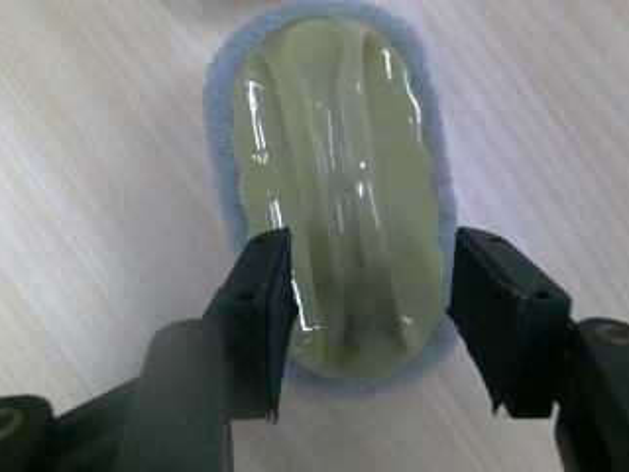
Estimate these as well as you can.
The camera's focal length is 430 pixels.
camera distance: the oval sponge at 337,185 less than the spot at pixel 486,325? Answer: No.
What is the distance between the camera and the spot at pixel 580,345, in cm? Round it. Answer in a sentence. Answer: The spot at pixel 580,345 has a depth from the camera of 6 centimetres.
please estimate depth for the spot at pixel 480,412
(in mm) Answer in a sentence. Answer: The camera sees the spot at pixel 480,412 at a depth of 173 millimetres.
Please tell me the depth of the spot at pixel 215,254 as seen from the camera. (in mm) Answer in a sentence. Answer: The range from the camera to the spot at pixel 215,254 is 171 millimetres.
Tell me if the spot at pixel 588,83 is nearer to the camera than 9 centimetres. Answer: No.
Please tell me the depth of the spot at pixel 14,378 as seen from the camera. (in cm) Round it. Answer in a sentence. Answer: The spot at pixel 14,378 has a depth from the camera of 18 centimetres.
